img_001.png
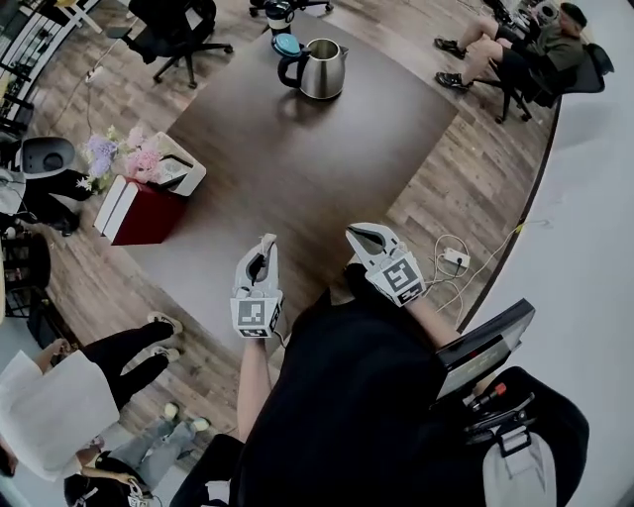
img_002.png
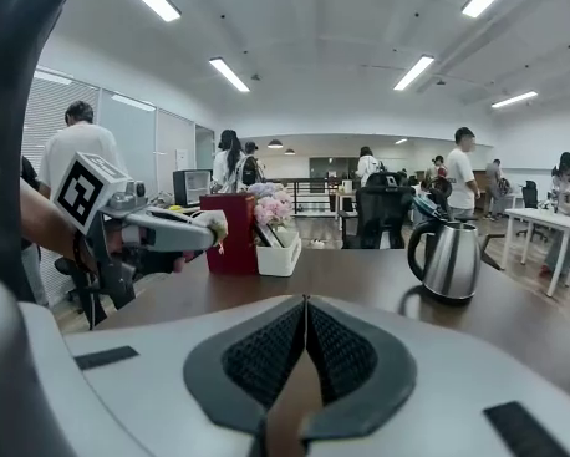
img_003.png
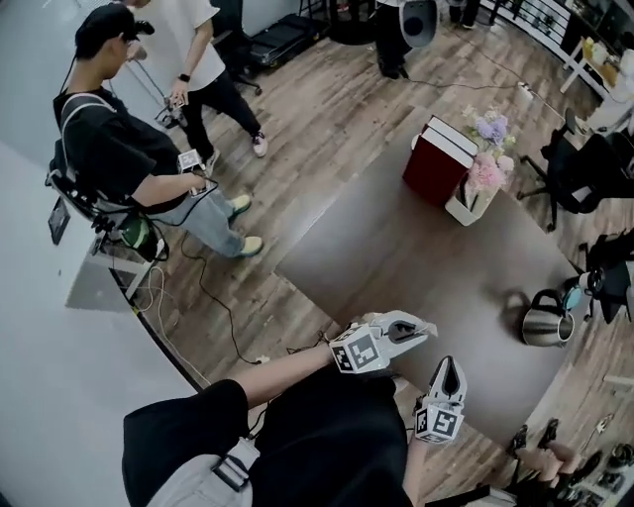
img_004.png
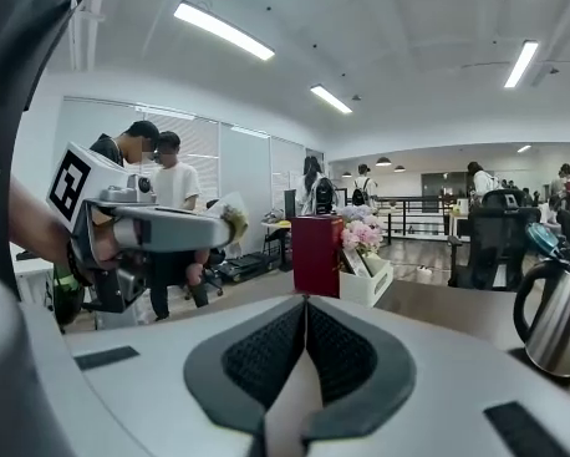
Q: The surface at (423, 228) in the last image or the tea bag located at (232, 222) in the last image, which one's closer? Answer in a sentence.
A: Checking the tea bag located at (232, 222) in the last image against the surface at (423, 228) in the last image, the one with less depth is the tea bag located at (232, 222) in the last image.
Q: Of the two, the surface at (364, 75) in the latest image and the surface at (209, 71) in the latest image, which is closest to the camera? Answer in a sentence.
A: Depth-wise, of the surface at (364, 75) in the latest image and the surface at (209, 71) in the latest image, the nearer is the surface at (209, 71) in the latest image.
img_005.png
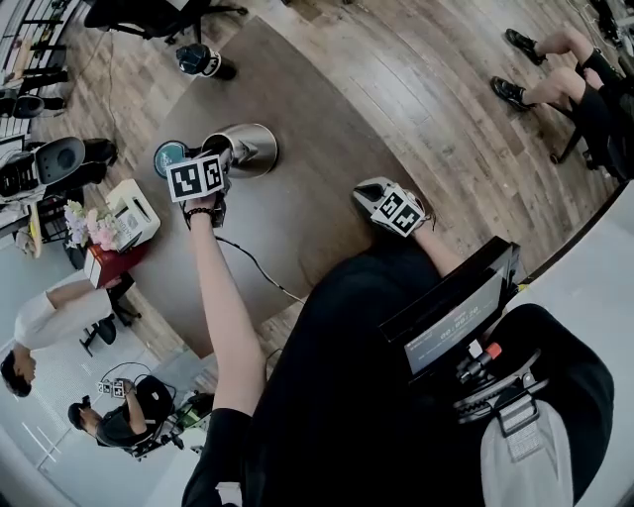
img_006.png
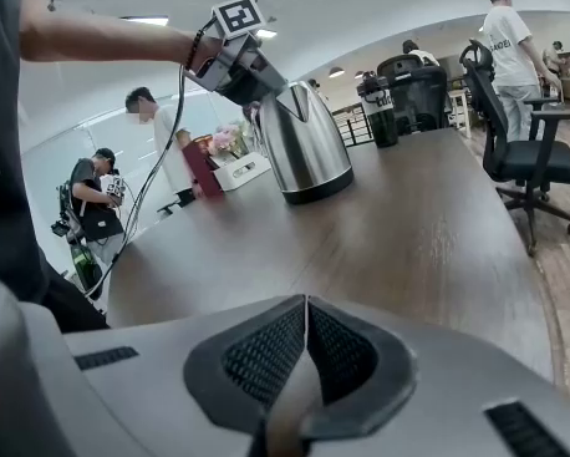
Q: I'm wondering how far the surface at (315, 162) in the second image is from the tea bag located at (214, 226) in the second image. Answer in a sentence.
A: In the real scene, the tea bag located at (214, 226) in the second image and the surface at (315, 162) in the second image are separated by 5.29 metres, point to point.
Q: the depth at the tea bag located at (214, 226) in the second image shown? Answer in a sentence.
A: From the look of it, the tea bag located at (214, 226) in the second image shown is 0.23 metres from the camera.
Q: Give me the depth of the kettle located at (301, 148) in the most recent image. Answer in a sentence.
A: The range from the camera to the kettle located at (301, 148) in the most recent image is 0.28 metres.
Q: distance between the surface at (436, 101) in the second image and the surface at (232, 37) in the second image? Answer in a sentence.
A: The real-world distance between the surface at (436, 101) in the second image and the surface at (232, 37) in the second image is approximately 5.09 metres.
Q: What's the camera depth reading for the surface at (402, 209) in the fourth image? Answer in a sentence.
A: Relative to the camera, the surface at (402, 209) in the fourth image sits at a depth of 4.01 metres.
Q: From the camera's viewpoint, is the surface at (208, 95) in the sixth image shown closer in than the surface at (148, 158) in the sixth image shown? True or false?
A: False
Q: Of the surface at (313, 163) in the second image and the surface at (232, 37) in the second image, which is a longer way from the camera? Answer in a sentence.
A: Comparing the surface at (313, 163) in the second image with the surface at (232, 37) in the second image, the object at greater depth is the surface at (313, 163) in the second image.
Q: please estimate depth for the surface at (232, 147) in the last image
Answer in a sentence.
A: The camera sees the surface at (232, 147) in the last image at a depth of 0.80 metres.
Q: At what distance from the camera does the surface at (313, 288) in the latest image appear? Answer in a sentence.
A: The camera sees the surface at (313, 288) in the latest image at a depth of 0.16 metres.
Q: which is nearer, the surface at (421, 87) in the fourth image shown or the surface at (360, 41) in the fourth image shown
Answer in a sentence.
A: Of the surface at (421, 87) in the fourth image shown and the surface at (360, 41) in the fourth image shown, the lower depth value goes to the surface at (360, 41) in the fourth image shown.
